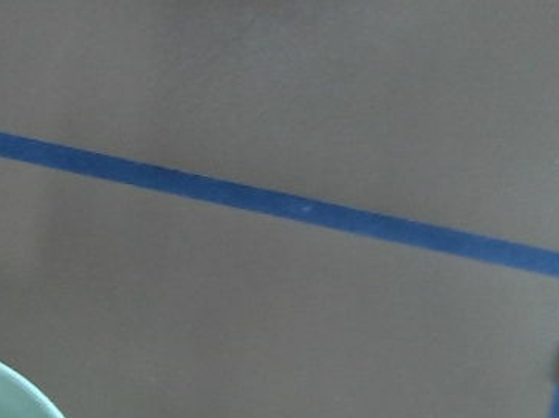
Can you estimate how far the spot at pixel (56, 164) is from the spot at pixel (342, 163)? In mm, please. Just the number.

117

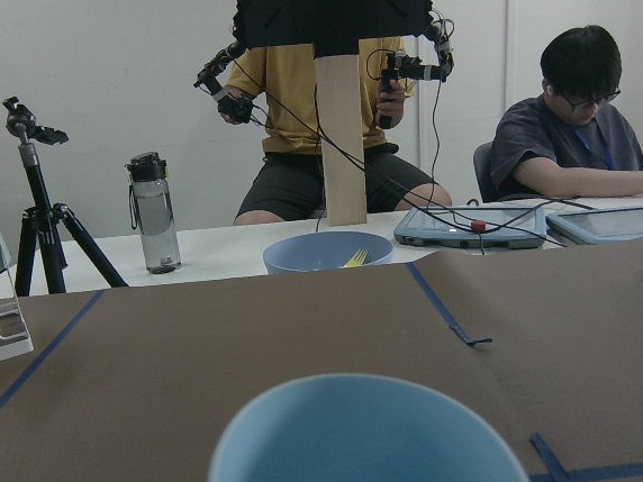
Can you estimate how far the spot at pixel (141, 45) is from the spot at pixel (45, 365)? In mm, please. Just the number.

2154

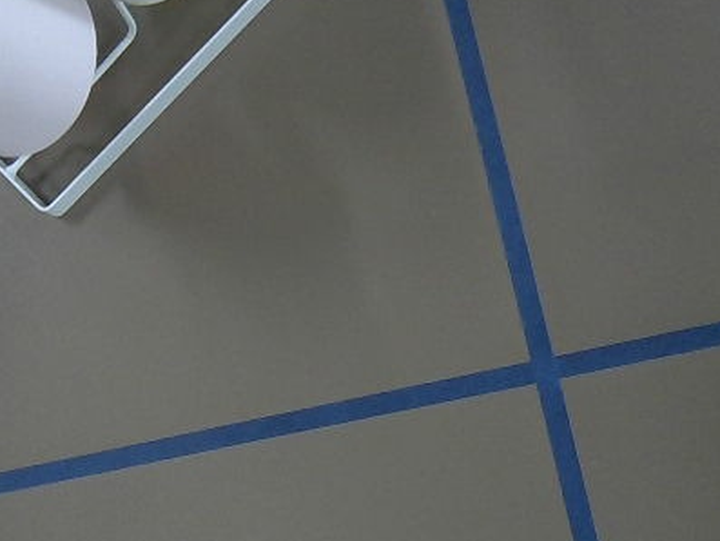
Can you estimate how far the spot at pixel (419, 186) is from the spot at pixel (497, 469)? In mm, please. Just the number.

130

